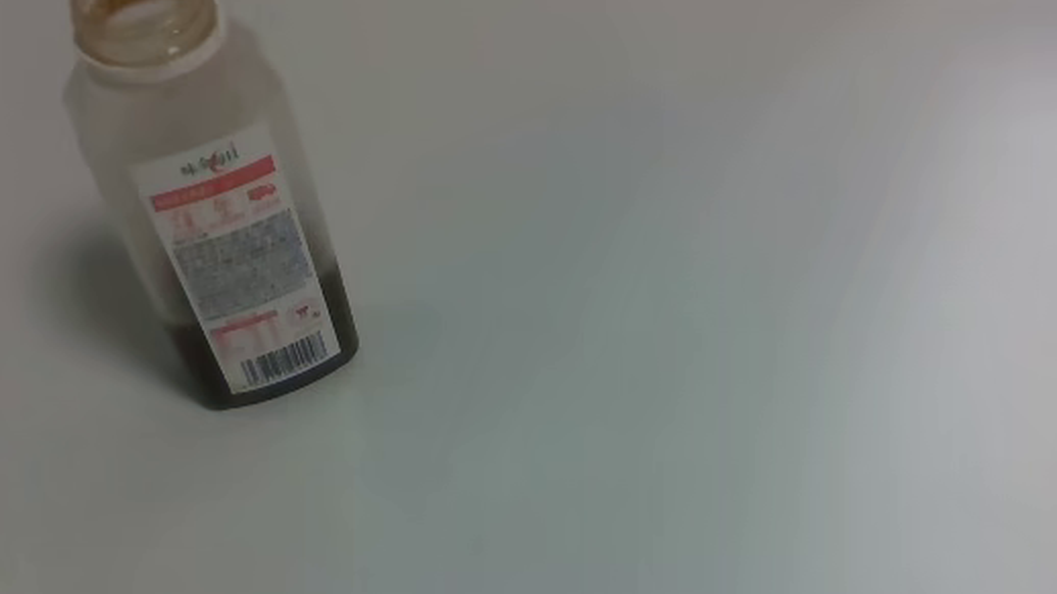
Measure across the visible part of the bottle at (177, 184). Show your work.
Real size ≈ 6.0 cm
Opposite edges: (113, 215), (296, 130)
Apparent size = sqrt((296 - 113)^2 + (215 - 130)^2) = 202 px
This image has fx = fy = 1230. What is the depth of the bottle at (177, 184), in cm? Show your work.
Depth = focal length * real size / apparent size = 1230 * 6.0 / 202 = 36.5 cm
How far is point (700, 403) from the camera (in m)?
0.43
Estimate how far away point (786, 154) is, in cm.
50.7
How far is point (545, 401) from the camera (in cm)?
43.6
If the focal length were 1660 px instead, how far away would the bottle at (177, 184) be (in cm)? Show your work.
Depth = focal length * real size / apparent size = 1660 * 6.0 / 202 = 49.3 cm
